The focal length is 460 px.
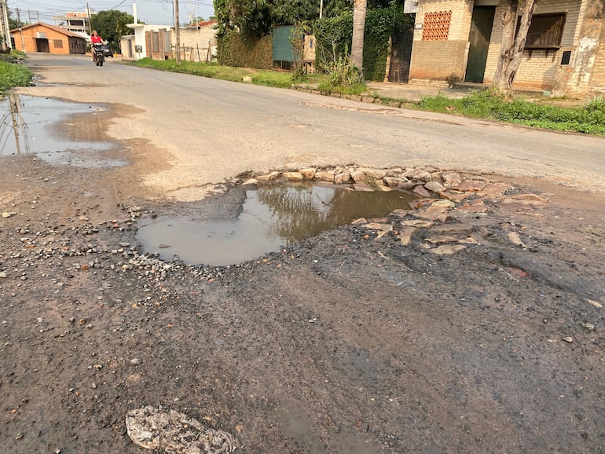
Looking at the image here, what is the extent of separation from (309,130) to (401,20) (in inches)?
588

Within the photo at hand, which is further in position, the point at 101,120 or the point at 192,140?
the point at 101,120

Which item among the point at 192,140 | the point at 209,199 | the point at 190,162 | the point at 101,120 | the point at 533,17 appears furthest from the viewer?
the point at 533,17

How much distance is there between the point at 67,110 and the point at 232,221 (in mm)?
8115

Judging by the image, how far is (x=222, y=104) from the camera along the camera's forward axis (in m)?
12.7

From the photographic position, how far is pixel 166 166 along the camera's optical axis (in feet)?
19.7

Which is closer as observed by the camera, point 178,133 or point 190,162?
point 190,162

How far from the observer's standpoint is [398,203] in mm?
5066

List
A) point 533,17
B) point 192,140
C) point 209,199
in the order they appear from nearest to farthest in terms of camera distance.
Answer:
1. point 209,199
2. point 192,140
3. point 533,17

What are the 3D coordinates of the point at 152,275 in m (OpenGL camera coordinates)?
(-1.04, -0.33, -3.19)

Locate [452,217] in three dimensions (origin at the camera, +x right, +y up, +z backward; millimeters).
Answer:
(1460, 96, -4523)

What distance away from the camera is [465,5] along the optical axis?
59.9ft

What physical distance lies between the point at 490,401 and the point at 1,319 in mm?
2616

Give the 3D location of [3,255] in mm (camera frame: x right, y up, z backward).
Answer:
(-2154, -207, -3340)

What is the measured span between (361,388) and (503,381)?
0.71 meters

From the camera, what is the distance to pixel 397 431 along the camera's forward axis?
1966mm

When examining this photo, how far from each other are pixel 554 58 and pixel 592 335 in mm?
16990

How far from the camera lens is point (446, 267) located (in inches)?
136

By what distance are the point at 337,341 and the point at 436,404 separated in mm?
633

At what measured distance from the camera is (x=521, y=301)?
9.87 ft

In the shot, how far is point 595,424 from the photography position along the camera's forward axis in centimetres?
202

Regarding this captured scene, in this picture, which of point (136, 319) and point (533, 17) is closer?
point (136, 319)

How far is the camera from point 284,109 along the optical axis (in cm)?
1216
